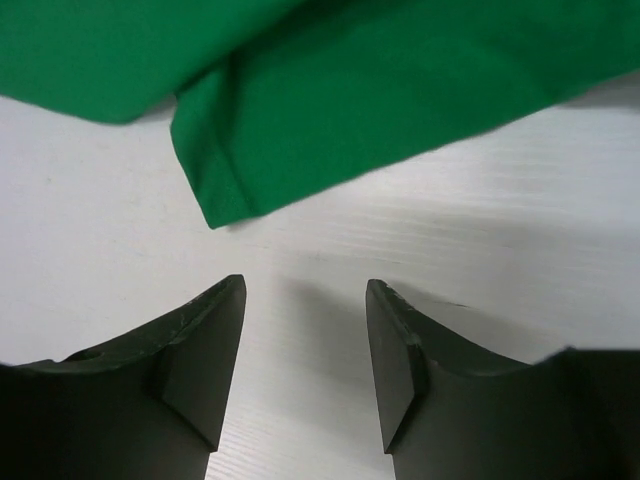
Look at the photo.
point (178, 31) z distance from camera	14.7cm
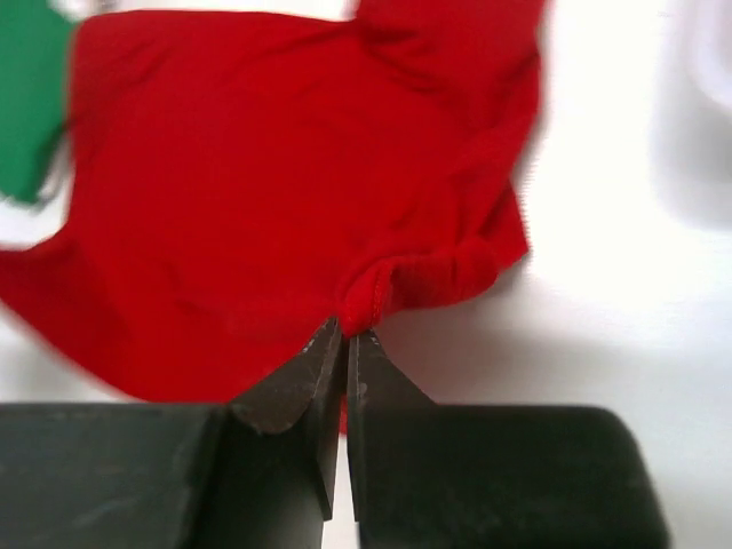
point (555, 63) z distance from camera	31.9cm
